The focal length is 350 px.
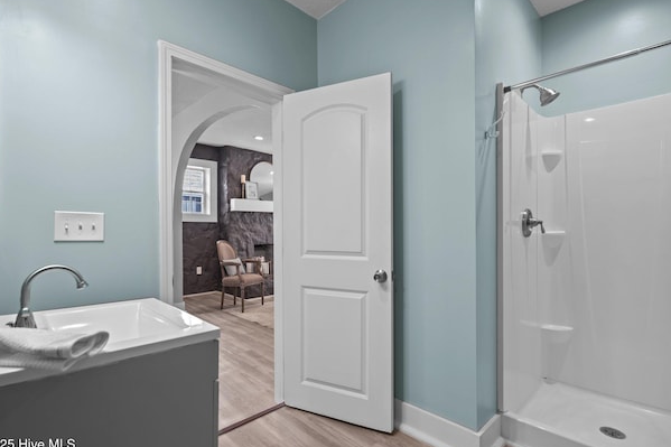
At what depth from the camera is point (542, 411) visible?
6.51ft

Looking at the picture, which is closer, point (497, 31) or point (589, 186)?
point (497, 31)

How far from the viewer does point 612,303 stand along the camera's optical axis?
2.23 m

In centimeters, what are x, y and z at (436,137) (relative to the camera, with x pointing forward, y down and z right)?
(186, -45, 53)

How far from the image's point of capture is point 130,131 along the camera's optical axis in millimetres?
1597

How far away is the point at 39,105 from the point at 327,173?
133 centimetres

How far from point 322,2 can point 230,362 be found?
9.31 ft

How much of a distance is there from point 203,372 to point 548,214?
232cm

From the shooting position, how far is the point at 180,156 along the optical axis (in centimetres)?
335

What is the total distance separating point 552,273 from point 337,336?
1.53 metres

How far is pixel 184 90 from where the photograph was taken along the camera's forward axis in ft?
10.6

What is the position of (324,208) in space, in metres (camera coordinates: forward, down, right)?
(2.09, -0.09, -0.07)

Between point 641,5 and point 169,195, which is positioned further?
point 641,5

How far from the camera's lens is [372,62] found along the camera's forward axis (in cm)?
215

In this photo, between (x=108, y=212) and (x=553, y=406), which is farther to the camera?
(x=553, y=406)

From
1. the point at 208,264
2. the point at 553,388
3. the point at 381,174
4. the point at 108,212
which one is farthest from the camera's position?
the point at 208,264

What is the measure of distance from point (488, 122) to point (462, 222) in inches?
21.4

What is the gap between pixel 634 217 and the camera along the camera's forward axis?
2.15 m

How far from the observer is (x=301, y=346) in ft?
7.15

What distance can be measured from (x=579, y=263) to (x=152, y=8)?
9.40 ft

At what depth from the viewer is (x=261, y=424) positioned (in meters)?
2.02

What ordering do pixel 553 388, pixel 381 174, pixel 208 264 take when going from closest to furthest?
pixel 381 174, pixel 553 388, pixel 208 264

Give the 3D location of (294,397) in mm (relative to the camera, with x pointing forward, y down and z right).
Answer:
(2192, 1083, -260)
